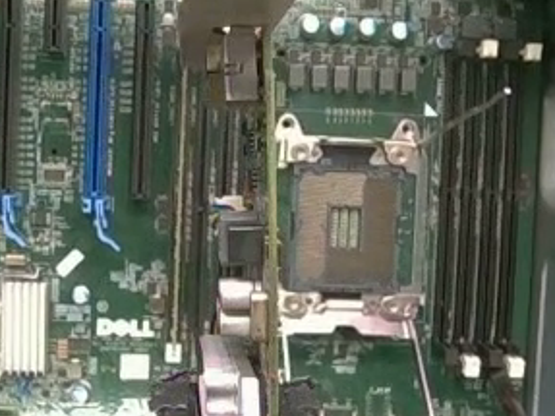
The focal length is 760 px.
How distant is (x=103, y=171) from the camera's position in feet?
1.112

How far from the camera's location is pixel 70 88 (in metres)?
0.337

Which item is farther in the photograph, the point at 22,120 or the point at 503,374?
the point at 503,374

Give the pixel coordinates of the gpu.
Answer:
(233,211)

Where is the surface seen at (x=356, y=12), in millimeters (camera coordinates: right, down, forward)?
(36, -90, 354)

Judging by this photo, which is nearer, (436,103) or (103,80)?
(103,80)

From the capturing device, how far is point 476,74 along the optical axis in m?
0.362

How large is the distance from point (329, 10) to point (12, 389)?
0.746ft

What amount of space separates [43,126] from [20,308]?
83 millimetres

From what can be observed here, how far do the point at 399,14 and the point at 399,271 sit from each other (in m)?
0.119

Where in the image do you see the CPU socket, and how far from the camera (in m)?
(343, 223), 0.358 m

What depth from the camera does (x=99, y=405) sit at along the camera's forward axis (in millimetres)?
348

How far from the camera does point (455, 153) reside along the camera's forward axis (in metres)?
0.364

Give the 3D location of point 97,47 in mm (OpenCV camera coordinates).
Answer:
(-81, -72, 333)

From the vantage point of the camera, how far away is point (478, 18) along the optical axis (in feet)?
1.182

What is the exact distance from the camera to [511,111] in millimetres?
367

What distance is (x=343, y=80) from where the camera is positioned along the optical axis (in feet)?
1.153

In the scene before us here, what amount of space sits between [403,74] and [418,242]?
0.257ft

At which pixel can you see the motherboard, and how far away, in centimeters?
(35, 264), 33.9 centimeters
